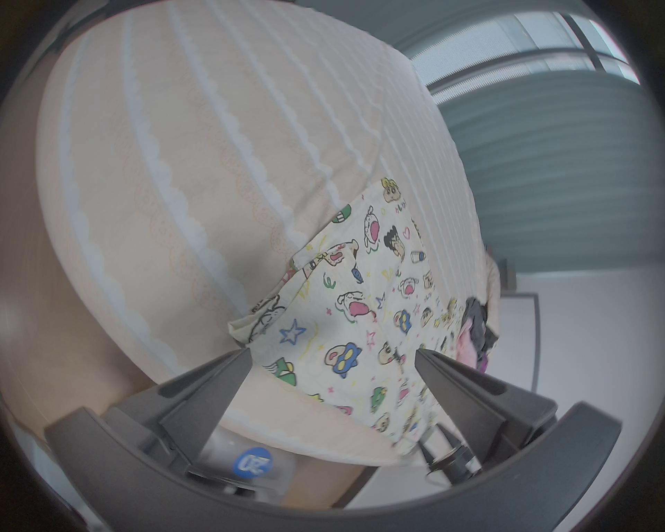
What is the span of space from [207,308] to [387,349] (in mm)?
244

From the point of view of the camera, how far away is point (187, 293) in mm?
114

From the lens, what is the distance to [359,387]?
21.2cm

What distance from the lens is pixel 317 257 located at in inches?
7.26

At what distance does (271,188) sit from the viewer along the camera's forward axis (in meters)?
0.161

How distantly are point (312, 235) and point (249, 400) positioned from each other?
174mm

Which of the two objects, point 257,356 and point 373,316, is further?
point 373,316

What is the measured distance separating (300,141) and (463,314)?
765 mm

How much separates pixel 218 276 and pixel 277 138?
154 mm

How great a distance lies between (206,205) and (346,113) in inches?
10.26

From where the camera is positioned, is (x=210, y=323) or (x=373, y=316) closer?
(x=210, y=323)

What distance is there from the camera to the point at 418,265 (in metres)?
0.342

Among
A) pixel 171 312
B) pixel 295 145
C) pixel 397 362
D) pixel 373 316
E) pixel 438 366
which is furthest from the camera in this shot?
pixel 397 362

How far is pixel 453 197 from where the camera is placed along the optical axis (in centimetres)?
60.0

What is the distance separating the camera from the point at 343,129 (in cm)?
23.0

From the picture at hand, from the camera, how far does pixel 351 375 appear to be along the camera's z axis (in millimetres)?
202

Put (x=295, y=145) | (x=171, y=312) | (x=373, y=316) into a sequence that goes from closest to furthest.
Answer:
(x=171, y=312)
(x=295, y=145)
(x=373, y=316)

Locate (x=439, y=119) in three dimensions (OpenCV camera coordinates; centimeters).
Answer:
(56.9, -77.8, 69.8)

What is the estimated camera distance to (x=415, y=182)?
0.367 meters

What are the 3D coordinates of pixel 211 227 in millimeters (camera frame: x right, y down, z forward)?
(-97, -31, 127)

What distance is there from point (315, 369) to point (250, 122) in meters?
0.265

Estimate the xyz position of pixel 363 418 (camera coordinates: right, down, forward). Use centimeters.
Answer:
(4.8, 23.2, 22.1)

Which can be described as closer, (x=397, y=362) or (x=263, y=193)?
(x=263, y=193)
